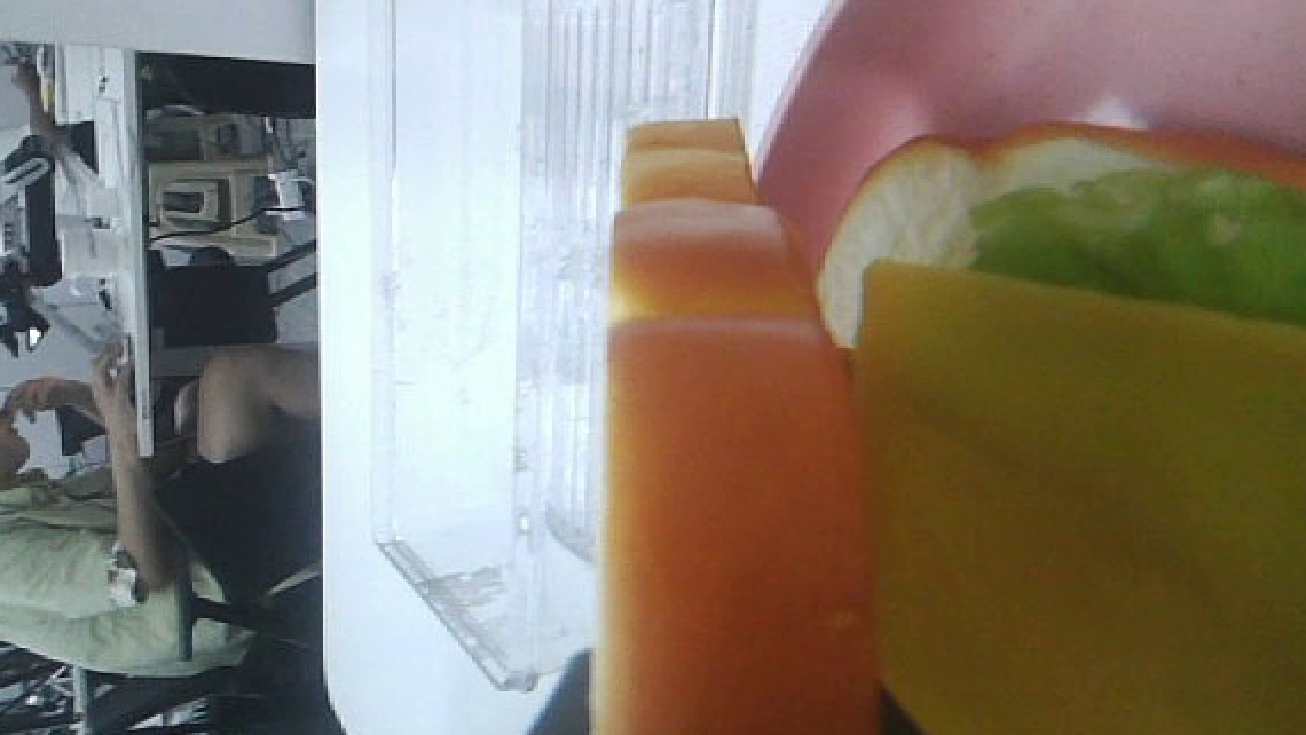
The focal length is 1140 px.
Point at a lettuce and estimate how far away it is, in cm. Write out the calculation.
Pixel: (1222, 241)
Edges: (1193, 303), (1216, 169)
Span in pixels = √((1216 - 1193)² + (303 - 169)²) = 136 px
True span ≈ 1.5 cm
Depth = focal length · true span / span in pixels = 1140 · 1.5 / 136 = 12.6 cm
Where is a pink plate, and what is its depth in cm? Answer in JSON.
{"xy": [1272, 30], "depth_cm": 15.3}
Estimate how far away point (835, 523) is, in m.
0.076
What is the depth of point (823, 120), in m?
0.203
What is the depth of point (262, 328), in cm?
241.5
